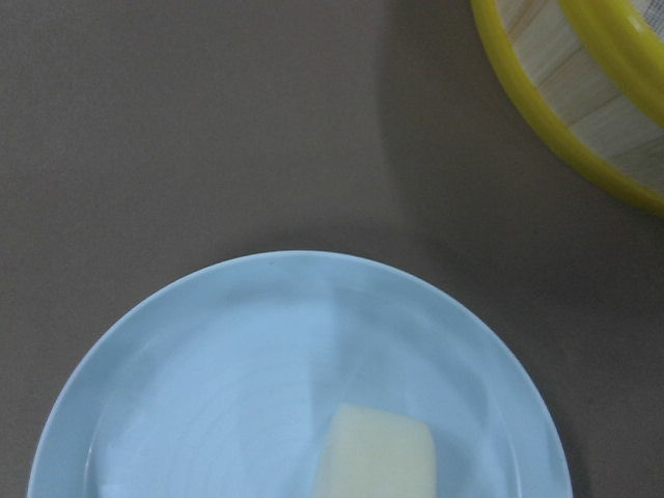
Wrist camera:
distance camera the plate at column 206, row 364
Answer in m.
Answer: 0.183 metres.
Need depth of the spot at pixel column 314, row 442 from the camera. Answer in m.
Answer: 0.182 metres.
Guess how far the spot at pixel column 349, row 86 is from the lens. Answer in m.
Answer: 0.194 metres.
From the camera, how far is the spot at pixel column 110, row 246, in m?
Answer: 0.191 metres.
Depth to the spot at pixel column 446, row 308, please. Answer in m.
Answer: 0.174 metres.
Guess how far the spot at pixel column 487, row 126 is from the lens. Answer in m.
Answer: 0.193 metres.
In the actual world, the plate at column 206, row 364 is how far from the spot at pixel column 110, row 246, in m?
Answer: 0.061 metres.
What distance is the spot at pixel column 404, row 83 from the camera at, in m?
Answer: 0.194 metres.
